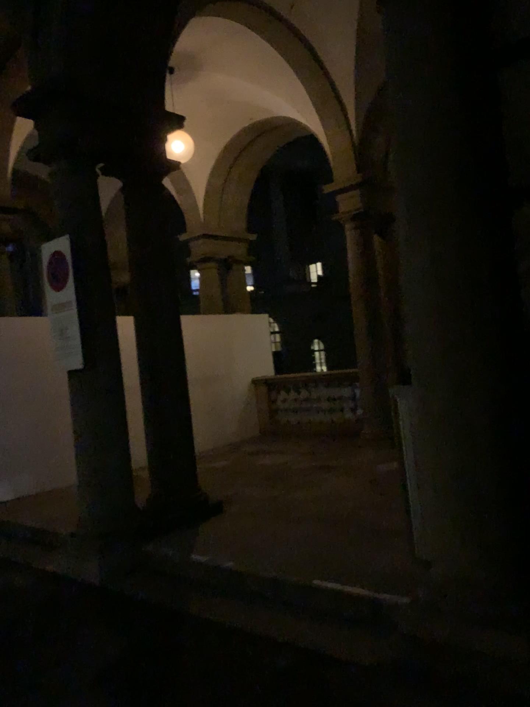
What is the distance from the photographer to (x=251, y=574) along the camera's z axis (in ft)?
12.3

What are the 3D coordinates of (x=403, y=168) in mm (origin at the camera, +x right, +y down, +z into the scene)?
(631, -803, 2676)

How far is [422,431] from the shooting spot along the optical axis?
266 centimetres

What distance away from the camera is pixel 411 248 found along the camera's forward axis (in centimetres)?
262

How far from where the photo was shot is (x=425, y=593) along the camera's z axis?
2635mm

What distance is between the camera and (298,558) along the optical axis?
3.77 metres

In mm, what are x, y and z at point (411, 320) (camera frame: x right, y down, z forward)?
(657, -113, 2631)

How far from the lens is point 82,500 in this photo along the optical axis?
177 inches

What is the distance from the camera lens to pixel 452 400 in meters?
2.56

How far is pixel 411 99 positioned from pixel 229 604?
9.64 feet

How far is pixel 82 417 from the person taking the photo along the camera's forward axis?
4.51 m

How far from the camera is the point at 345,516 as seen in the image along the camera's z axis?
4.48 m

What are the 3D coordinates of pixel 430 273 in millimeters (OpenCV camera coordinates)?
(727, -315, 2574)

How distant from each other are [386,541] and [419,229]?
221 cm
